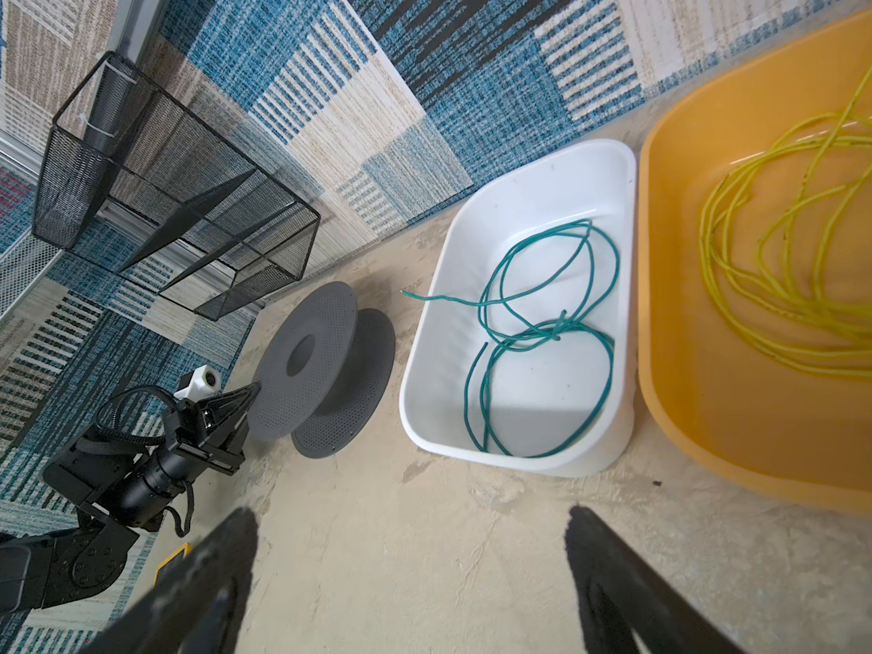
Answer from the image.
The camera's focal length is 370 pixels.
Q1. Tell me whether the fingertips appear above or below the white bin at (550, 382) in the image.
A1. In the image, the fingertips are below the white bin at (550, 382).

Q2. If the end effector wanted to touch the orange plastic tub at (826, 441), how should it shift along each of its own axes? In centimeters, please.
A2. Go 20.2 centimetres to the right, 4.0 centimetres down and 7.0 centimetres forward.

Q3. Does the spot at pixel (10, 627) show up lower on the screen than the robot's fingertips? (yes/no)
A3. Yes.

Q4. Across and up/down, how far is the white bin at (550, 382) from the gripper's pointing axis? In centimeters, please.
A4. Aligning the claw with the white bin at (550, 382) in the gripper's frame takes 11.0 centimetres to the right and 8.0 centimetres down.

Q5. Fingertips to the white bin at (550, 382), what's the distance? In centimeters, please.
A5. The fingertips are 21.9 centimetres from the white bin.

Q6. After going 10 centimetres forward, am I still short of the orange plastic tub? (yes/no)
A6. no

